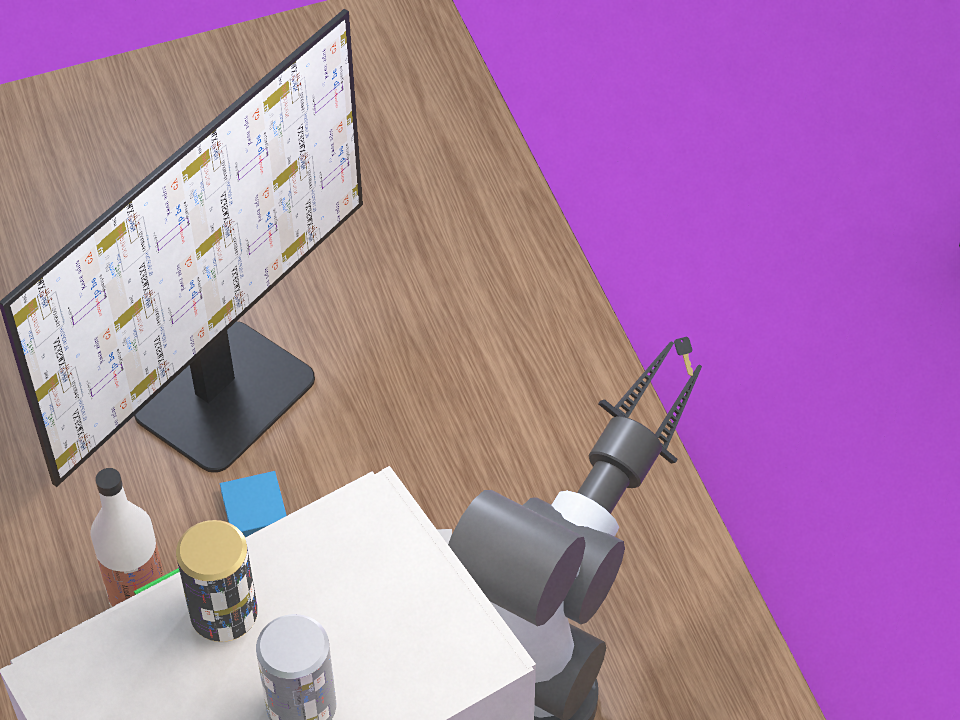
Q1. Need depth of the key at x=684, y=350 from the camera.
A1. 8.5 feet.

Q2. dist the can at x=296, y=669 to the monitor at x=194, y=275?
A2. 3.1 feet.

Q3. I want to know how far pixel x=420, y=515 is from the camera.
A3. 7.0 feet.

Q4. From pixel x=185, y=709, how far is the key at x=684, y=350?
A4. 2.8 feet.

